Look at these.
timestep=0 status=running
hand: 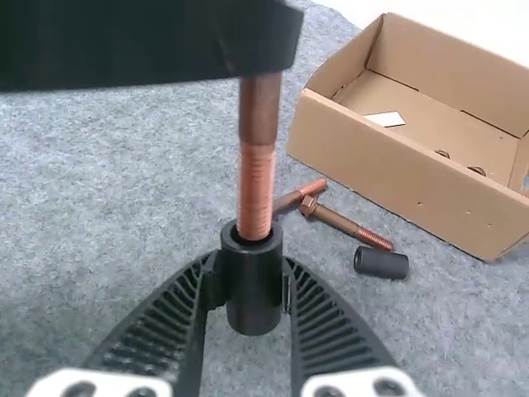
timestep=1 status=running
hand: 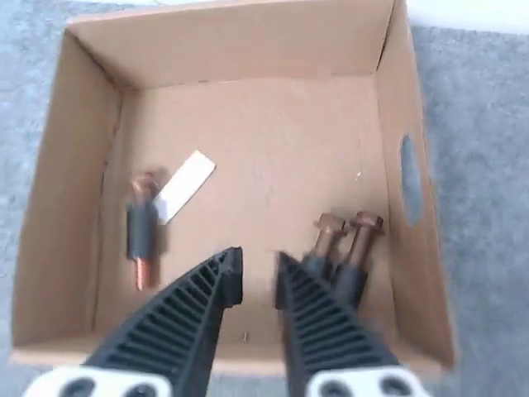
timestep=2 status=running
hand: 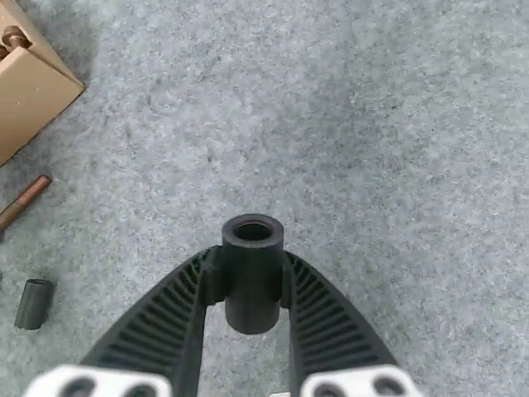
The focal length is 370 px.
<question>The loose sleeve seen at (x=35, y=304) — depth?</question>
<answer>Roughly 27.6 cm.</answer>
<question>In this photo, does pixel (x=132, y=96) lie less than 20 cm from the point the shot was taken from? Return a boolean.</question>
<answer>False</answer>
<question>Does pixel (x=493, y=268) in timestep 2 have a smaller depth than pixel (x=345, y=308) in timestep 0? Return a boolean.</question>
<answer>False</answer>
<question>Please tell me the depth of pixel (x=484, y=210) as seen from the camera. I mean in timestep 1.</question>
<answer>Roughly 22.0 cm.</answer>
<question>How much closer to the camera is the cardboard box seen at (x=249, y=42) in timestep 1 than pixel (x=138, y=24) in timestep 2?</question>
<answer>8.1 cm.</answer>
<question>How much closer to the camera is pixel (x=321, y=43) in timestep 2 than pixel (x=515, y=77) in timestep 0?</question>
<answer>6.6 cm.</answer>
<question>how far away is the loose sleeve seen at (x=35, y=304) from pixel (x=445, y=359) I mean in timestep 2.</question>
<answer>Roughly 29.8 cm.</answer>
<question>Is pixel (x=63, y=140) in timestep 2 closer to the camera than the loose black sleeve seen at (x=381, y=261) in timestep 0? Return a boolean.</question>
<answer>False</answer>
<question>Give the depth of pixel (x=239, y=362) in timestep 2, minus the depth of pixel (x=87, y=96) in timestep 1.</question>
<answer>4.2 cm.</answer>
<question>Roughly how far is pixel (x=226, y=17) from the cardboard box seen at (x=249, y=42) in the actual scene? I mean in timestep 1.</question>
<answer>Roughly 2.2 cm.</answer>
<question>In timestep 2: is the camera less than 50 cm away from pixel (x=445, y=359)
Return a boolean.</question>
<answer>True</answer>
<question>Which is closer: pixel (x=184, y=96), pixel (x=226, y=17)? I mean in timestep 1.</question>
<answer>Pixel (x=226, y=17).</answer>
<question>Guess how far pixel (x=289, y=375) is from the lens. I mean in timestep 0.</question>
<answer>Roughly 22.2 cm.</answer>
